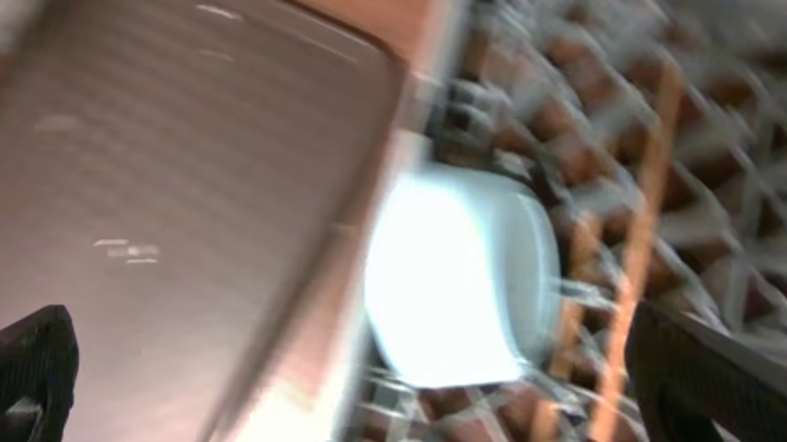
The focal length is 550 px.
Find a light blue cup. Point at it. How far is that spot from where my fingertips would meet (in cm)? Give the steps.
Where the fingertips would meet: at (350, 349), depth ≈ 9.5 cm
Light blue cup: at (457, 272), depth ≈ 24.4 cm
Forward = object depth - fingertip depth = 24.4 - 9.5 = 14.9 cm
Right of the fingertips ≈ 4.8 cm
Down from the fingertips ≈ 2.0 cm
Straight-line distance = √(forward² + right² + down²) = √(14.9² + 4.8² + 2.0²) = 15.8 cm
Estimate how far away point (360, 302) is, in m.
0.269
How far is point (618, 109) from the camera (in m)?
0.364
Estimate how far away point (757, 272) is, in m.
0.331
